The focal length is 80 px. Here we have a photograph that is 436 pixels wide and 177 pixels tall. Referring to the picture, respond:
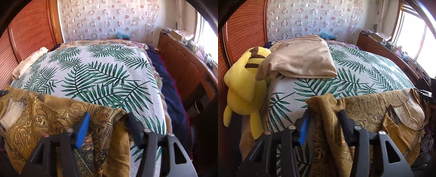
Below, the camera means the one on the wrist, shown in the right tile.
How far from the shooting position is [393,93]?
0.560 feet

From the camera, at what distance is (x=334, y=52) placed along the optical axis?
28.6 centimetres

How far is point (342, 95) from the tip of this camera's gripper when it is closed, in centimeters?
5.2

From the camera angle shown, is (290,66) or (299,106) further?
(290,66)

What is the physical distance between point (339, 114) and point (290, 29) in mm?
2033

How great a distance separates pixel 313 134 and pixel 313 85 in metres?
0.095

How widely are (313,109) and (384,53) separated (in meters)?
1.786

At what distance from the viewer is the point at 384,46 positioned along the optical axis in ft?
3.858

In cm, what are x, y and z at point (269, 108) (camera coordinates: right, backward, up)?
(-9.6, -12.1, -2.9)

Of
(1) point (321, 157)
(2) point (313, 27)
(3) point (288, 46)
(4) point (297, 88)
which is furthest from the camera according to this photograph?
(2) point (313, 27)

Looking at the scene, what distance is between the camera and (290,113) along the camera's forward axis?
12.1 centimetres

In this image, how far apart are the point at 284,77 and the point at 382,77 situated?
0.959ft

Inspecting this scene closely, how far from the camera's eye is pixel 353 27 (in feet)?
5.090

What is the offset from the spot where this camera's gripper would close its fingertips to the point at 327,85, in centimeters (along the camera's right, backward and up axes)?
(0.4, -4.1, 4.7)

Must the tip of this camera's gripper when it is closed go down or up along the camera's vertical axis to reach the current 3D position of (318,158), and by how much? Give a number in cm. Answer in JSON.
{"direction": "down", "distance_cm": 4.5}

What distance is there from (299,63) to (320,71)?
5.1 cm

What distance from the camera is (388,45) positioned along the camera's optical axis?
1.260 meters

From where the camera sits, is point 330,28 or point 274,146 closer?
point 274,146

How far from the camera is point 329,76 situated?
186 millimetres

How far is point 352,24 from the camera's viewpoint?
4.873ft

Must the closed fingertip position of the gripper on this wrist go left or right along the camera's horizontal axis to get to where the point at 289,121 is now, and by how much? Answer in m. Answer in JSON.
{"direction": "left", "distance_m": 0.052}

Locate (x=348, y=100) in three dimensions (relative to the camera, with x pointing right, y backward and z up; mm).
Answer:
(39, -136, -14)

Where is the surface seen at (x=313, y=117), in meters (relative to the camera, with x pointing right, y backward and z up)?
(-0.017, -0.115, -0.038)

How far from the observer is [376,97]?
15.0 centimetres

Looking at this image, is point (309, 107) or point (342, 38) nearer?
point (309, 107)

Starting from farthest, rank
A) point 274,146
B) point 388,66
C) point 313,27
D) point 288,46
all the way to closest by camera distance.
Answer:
point 313,27 → point 388,66 → point 288,46 → point 274,146

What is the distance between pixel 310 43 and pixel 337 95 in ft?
0.580
